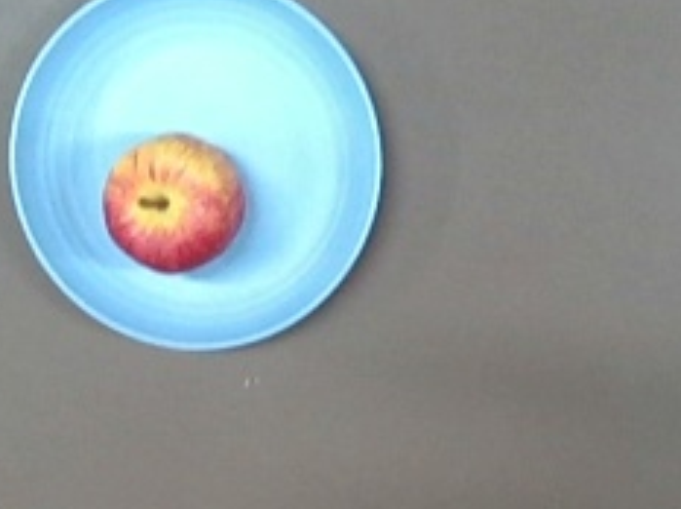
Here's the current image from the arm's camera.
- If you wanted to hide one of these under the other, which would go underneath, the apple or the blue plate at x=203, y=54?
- The apple.
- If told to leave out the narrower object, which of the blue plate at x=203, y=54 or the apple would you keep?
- The blue plate.
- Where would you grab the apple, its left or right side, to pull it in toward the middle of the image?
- Right.
